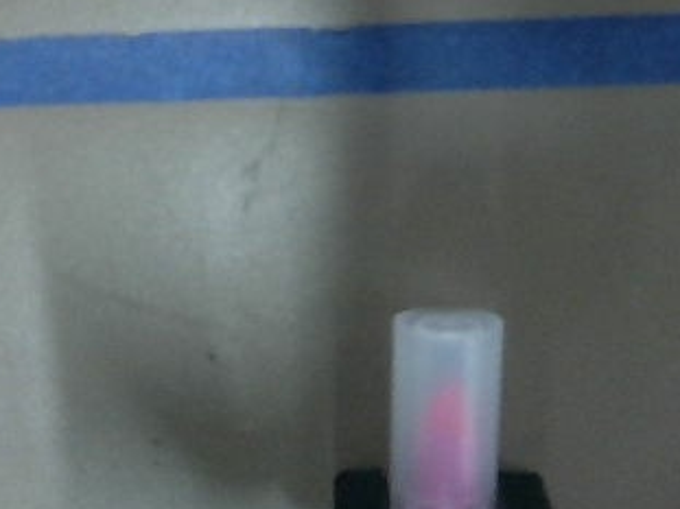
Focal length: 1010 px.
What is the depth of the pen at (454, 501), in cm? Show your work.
Physical span ≈ 1.5 cm
Edges: (391, 499), (495, 503)
Span in pixels = √((495 - 391)² + (503 - 499)²) = 104 px
Depth = focal length × physical span / span in pixels = 1010 × 1.5 / 104 = 14.6 cm
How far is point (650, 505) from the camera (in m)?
0.161
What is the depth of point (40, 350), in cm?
15.9
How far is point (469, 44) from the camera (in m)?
0.150
